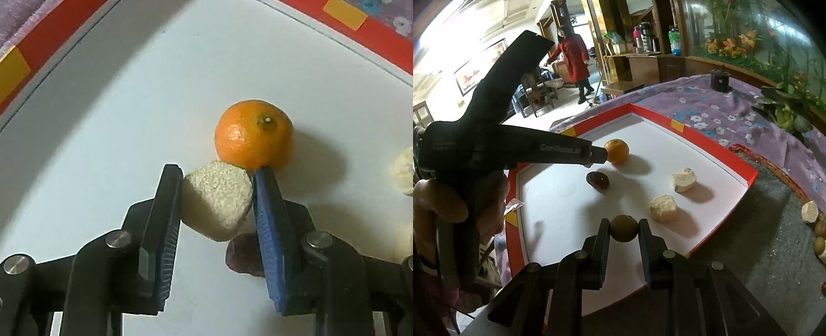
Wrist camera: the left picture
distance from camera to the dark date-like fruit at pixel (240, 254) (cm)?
13.0

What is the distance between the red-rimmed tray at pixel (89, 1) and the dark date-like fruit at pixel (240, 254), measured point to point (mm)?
144

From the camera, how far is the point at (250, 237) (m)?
0.132

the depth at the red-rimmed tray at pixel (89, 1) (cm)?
15.6

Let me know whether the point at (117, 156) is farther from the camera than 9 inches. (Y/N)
N.

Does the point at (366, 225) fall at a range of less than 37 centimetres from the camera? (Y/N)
Y.

